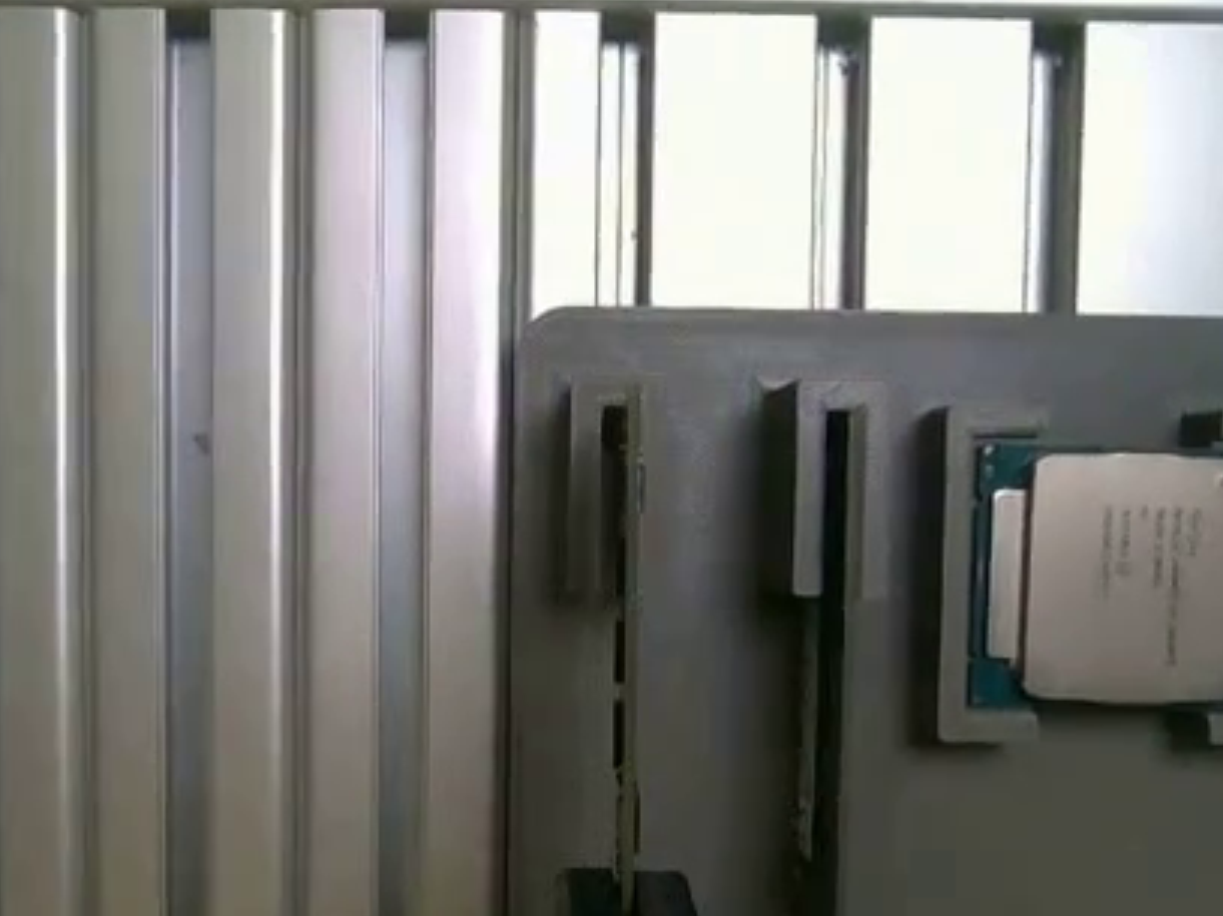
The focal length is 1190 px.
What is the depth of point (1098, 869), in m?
0.215
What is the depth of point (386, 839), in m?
0.223
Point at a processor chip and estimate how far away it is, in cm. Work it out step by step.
Location: (1140, 533)
Edge pixels: (1133, 704), (1140, 455)
Size in the image = √((1140 − 1133)² + (704 − 455)²) = 249 px
Real size ≈ 4.2 cm
Distance from the camera = focal length × real size / size in the image = 1190 × 4.2 / 249 = 20.1 cm
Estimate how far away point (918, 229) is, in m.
0.217
